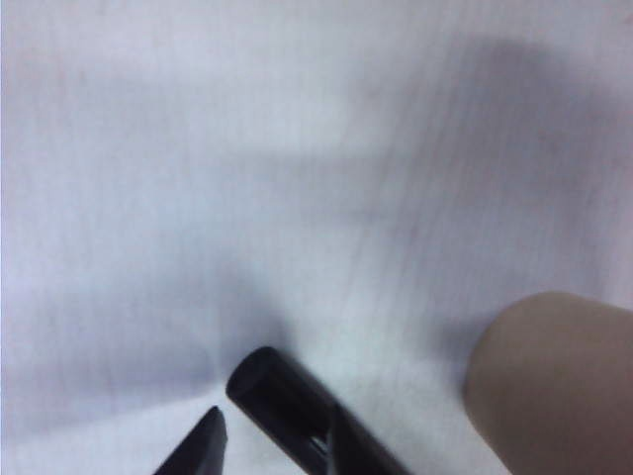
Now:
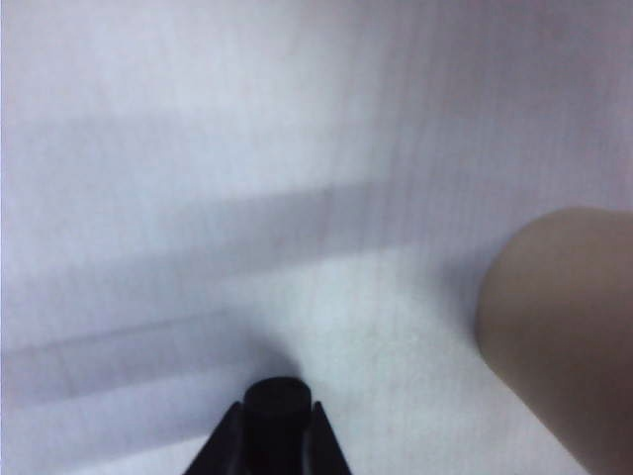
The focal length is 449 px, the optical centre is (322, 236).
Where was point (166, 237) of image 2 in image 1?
[217, 280]
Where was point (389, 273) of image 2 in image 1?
[397, 332]
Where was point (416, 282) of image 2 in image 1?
[419, 342]
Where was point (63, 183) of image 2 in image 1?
[142, 226]
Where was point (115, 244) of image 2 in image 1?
[174, 282]
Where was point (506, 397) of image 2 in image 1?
[484, 454]
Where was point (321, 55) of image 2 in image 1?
[366, 147]
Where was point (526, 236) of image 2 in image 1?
[515, 313]
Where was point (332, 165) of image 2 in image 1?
[362, 235]
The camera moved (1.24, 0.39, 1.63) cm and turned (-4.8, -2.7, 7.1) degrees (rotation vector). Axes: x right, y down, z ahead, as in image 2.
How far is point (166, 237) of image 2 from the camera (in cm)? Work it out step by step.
Same point in image 1: (217, 280)
Lens distortion: small
Corrected for the turn = (217, 280) rotated by (4.8, 2.7, -7.1) degrees = (243, 253)
Parallax in x = 243 - 166 = 77 px
Pixels from centre = 243 - 322 = -79 px
Depth = (focal length * move right - pixels from centre * move ahead) / parallax = (449 * 1.24 - (-79) * 1.63) / 77 = (556.76 - (-128.77)) / 77 = 685.53 / 77 = 8.9 cm
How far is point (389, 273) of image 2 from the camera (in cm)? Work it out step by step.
Same point in image 1: (397, 332)
Lens distortion: small
Corrected for the turn = (397, 332) rotated by (4.8, 2.7, -7.1) degrees = (427, 283)
Parallax in x = 427 - 389 = 38 px
Pixels from centre = 427 - 322 = 105 px
Depth = (focal length * move right - pixels from centre * move ahead) / parallax = (449 * 1.24 - 105 * 1.63) / 38 = (556.76 - 171.15) / 38 = 385.61 / 38 = 10.1 cm
